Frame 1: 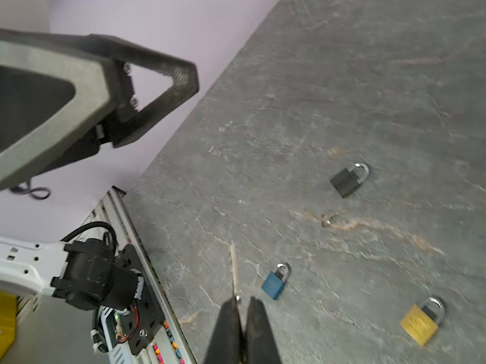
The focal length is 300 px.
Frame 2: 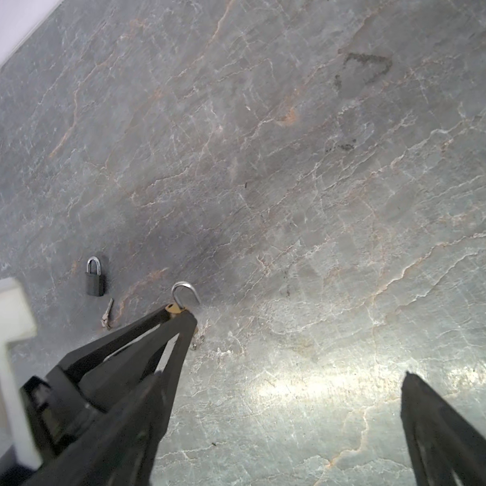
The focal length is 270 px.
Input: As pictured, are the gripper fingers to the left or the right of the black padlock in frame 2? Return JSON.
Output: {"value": "right"}
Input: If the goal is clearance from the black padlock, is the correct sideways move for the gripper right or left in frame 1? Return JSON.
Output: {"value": "left"}
